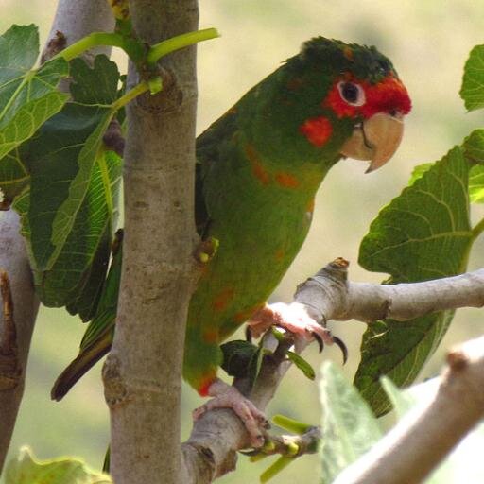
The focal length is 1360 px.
Need to know the nearer one: the green leaf near (415, 257) or pixel (60, 206).
Answer:
Pixel (60, 206)
please estimate depth for the green parrot
I need it in centimeters.
Answer:
71.3 centimetres
Which of pixel (260, 231) and pixel (155, 150) is at the greater distance from the camera?
Answer:
Pixel (260, 231)
